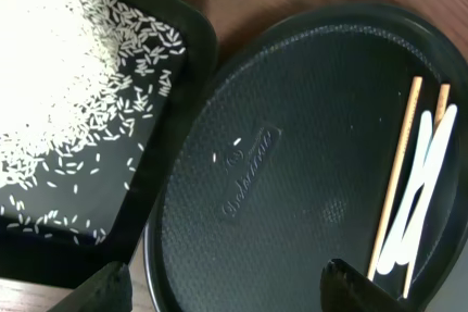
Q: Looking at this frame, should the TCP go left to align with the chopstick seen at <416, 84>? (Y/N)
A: N
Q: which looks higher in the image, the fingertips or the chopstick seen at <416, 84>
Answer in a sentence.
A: The chopstick seen at <416, 84> is higher in the image.
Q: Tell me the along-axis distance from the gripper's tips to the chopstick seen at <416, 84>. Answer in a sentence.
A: Projected onto the approach axis, the distance from the fingertips to the chopstick seen at <416, 84> comes to 25.5 centimeters.
